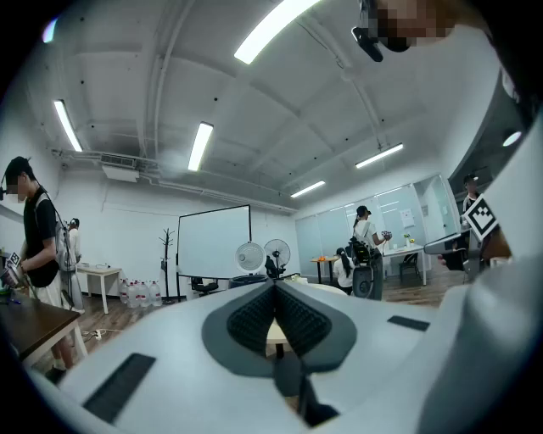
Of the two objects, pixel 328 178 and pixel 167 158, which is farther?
pixel 328 178

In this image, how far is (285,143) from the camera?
3084 mm

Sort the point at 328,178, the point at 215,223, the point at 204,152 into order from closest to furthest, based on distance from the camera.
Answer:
the point at 215,223 → the point at 204,152 → the point at 328,178

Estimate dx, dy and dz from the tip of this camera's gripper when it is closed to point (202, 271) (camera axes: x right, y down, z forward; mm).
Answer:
(-912, 633, 1357)

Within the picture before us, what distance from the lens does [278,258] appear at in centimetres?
334.9

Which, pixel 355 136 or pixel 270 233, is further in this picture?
pixel 270 233

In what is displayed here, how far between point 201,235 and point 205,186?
97.03 inches

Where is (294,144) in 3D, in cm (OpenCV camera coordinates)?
(60.6, -200.3, 312.5)

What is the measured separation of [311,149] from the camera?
130.36 inches

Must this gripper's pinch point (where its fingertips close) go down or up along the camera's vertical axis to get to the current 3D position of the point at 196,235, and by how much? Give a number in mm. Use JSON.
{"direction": "down", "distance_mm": 172}

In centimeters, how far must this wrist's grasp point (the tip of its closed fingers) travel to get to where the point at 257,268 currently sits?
94.2

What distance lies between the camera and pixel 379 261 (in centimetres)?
134.3

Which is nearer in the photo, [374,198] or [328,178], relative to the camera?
[374,198]

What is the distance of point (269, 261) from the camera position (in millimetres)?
3827

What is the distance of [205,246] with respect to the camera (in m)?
1.534

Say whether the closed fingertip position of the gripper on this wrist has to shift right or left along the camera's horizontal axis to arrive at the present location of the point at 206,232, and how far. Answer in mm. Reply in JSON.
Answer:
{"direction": "left", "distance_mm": 874}

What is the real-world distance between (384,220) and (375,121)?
2.609 m

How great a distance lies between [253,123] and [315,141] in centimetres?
169.1

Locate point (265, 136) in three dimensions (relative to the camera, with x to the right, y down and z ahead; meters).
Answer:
(-0.153, -2.023, 2.793)

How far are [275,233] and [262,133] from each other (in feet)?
11.200

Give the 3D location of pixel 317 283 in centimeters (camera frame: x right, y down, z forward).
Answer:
(137.8, 196.9, 351.5)

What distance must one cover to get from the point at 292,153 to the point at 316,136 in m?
0.925

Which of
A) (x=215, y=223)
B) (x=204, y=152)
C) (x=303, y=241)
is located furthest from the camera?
(x=303, y=241)

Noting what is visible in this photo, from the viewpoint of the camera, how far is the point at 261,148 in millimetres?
3195

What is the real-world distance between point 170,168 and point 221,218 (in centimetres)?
257.2

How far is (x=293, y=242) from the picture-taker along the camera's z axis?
529.8 cm

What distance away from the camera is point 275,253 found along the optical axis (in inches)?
131.82
